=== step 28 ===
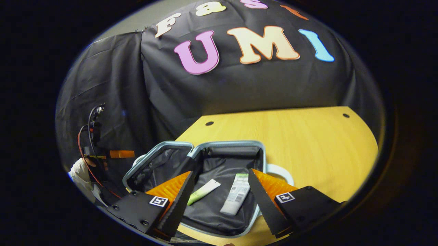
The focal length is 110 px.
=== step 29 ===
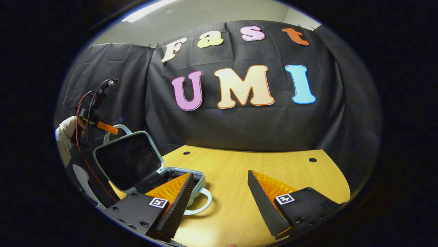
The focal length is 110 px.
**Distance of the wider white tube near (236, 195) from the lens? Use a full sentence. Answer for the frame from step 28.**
Relative to the camera, the wider white tube near (236, 195) sits at a depth of 21.5 cm.

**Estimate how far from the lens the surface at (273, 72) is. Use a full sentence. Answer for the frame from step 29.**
Along the camera's viewing axis, the surface at (273, 72) is 56.6 cm out.

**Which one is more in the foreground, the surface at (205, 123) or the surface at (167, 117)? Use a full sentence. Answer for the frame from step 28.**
Of the surface at (205, 123) and the surface at (167, 117), the lower depth value goes to the surface at (205, 123).

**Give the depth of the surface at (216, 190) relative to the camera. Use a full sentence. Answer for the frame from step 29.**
The surface at (216, 190) appears at a camera distance of 37.7 cm.

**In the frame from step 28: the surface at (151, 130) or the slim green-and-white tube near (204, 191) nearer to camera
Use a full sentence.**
Measured from the camera, the closer of the surface at (151, 130) and the slim green-and-white tube near (204, 191) is the slim green-and-white tube near (204, 191).

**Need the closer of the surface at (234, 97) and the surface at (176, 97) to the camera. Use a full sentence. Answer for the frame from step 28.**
Between the surface at (234, 97) and the surface at (176, 97), the lens is nearest to the surface at (234, 97).

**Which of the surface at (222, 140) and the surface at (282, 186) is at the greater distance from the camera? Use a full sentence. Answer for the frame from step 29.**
Of the surface at (222, 140) and the surface at (282, 186), the more remote from the camera is the surface at (222, 140).

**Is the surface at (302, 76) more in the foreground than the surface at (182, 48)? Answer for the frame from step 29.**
yes

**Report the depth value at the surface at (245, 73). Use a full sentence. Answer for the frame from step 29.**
The distance from the camera to the surface at (245, 73) comes out to 61.9 cm.

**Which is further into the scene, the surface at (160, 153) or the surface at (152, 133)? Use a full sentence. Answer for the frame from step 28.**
Between the surface at (160, 153) and the surface at (152, 133), the greater distance from the camera belongs to the surface at (152, 133).

